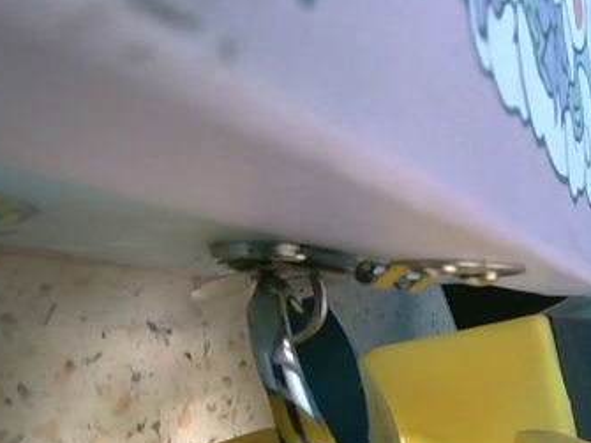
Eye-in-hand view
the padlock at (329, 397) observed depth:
8.3 centimetres
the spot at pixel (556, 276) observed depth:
12.0 centimetres
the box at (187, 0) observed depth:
3.7 centimetres
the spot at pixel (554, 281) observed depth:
12.6 centimetres
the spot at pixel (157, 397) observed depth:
12.6 centimetres
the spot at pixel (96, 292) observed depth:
11.5 centimetres
